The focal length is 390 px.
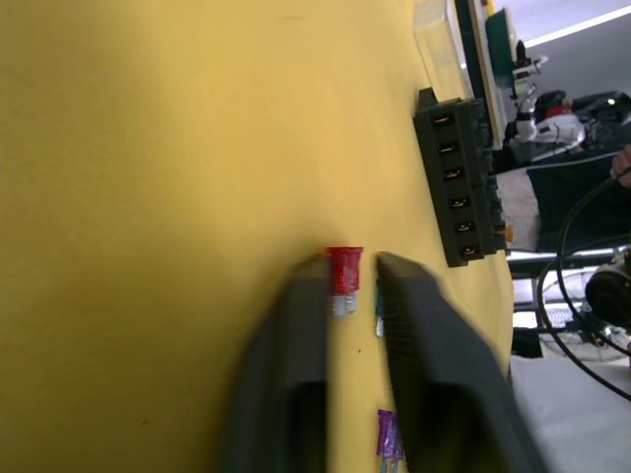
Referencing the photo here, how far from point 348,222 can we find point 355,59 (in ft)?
0.21

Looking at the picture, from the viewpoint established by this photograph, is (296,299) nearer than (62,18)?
No

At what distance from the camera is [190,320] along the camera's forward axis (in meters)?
0.06

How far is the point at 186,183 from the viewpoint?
0.213ft

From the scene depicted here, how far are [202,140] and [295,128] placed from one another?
3.2cm

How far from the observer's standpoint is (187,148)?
0.07 meters

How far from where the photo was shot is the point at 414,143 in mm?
201

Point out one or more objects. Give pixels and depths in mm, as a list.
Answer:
- red fuse (342, 267): 98 mm

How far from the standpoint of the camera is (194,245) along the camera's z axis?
65 mm

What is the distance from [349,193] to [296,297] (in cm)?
5.1

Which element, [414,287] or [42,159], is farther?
[414,287]

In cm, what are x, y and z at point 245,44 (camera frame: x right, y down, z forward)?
(-1.5, -4.1, 8.4)

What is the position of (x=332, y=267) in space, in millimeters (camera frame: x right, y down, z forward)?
(4, 8, 97)

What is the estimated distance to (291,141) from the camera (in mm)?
94

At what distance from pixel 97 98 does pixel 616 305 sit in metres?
0.57

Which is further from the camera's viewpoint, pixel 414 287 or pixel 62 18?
pixel 414 287

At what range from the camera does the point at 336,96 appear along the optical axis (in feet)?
0.40

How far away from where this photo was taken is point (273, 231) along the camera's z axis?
0.08 metres
